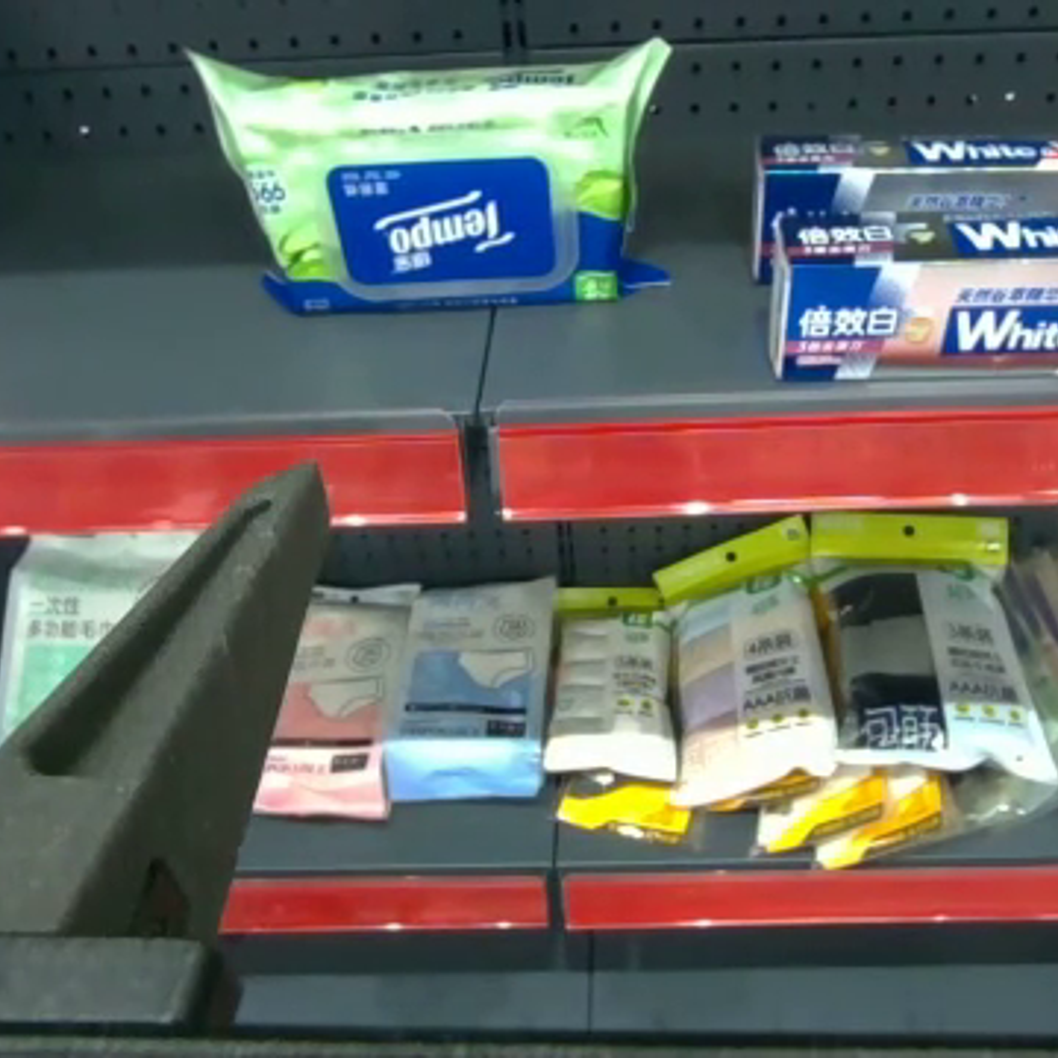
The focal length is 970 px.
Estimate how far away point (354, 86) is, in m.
0.399
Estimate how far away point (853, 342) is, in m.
0.378
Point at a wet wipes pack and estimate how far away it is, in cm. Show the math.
Pixel: (436, 180)
Opposite edges: (245, 183), (633, 173)
Apparent size = √((633 − 245)² + (183 − 173)²) = 388 px
Physical size ≈ 16.4 cm
Depth = focal length × physical size ÷ apparent size = 970 × 16.4 ÷ 388 = 41.0 cm
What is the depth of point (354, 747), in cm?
71.9
